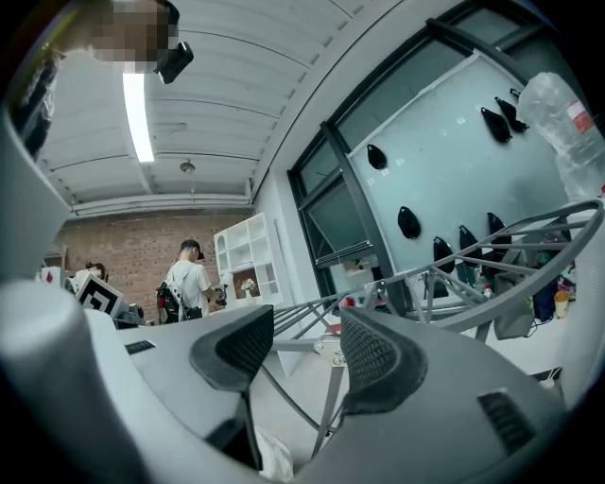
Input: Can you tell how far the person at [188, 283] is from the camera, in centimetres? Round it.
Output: 109
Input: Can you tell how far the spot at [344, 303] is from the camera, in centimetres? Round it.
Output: 137
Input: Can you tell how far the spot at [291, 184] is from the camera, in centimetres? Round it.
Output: 212
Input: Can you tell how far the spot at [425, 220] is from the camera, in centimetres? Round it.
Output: 85
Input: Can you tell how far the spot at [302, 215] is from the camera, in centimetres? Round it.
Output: 197
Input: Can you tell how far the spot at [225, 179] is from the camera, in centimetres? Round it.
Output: 236
